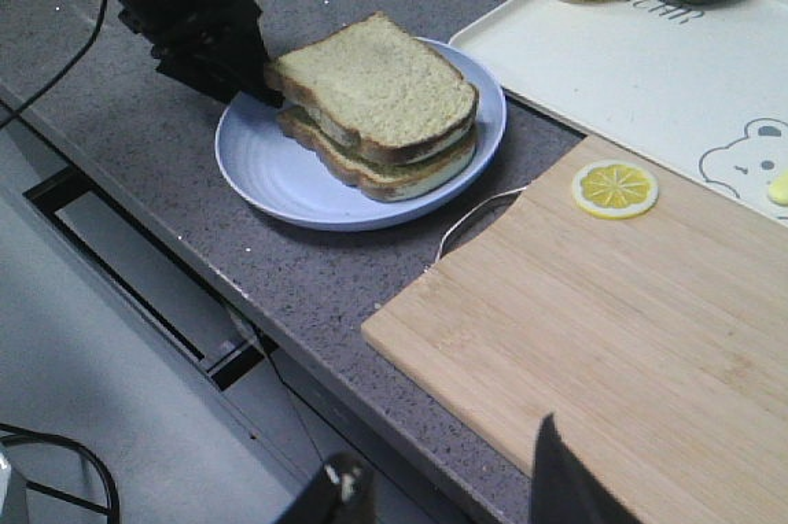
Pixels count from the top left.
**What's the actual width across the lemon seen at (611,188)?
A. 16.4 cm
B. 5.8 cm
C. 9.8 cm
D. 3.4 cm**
B

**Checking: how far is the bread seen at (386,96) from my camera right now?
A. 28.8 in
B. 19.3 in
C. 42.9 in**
B

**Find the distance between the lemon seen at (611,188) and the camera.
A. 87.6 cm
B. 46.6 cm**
B

